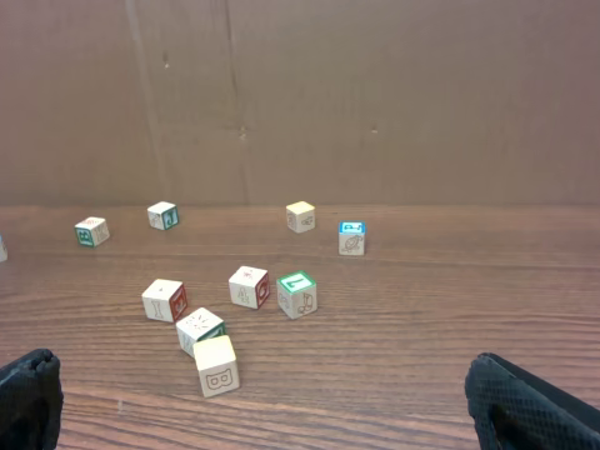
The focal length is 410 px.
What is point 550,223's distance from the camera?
0.545 meters

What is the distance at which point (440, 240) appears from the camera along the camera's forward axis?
51.7cm

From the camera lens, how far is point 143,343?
1.210 ft

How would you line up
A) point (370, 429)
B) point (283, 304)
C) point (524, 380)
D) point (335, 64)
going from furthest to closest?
1. point (335, 64)
2. point (283, 304)
3. point (370, 429)
4. point (524, 380)

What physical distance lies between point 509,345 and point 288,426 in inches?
7.81

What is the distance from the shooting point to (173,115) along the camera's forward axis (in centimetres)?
59.9

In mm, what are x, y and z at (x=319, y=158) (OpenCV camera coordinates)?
(28, -99, 602)

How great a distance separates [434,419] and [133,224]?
0.492 metres

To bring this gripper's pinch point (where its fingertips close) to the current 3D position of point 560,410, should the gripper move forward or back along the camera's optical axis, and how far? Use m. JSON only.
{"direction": "back", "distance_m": 0.025}

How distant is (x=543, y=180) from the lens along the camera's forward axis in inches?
22.86

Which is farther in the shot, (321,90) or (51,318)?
(321,90)

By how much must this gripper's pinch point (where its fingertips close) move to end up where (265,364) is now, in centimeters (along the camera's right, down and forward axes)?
(-2.3, 8.3, 24.6)

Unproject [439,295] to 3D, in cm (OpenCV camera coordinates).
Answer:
(13.9, 7.1, 41.5)

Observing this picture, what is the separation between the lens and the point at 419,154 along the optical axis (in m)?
0.583

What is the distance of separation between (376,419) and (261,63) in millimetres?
457

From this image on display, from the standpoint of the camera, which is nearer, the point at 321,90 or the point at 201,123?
the point at 321,90

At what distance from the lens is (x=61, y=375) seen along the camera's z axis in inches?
13.20

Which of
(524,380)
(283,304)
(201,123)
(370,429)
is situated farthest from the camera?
(201,123)

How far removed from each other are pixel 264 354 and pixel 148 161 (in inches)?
16.43

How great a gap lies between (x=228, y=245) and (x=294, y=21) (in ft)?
0.998

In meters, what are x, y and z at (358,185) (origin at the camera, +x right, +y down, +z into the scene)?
(0.086, -0.059, 0.614)

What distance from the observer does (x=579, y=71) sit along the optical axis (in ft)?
1.693

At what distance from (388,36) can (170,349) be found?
450mm

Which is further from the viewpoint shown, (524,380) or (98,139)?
(98,139)

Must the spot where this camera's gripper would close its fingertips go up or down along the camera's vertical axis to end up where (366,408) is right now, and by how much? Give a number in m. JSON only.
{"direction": "down", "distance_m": 0.100}

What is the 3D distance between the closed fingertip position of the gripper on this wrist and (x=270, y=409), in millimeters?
231

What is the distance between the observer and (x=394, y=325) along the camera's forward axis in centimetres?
37.9
